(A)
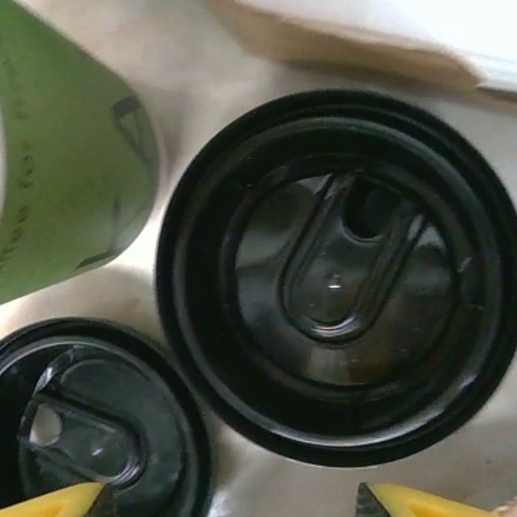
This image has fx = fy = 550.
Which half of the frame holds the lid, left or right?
left
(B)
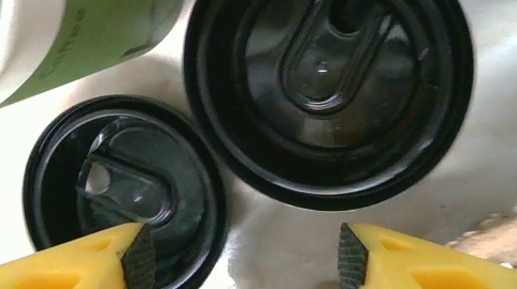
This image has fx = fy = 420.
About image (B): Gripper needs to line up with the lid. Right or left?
left
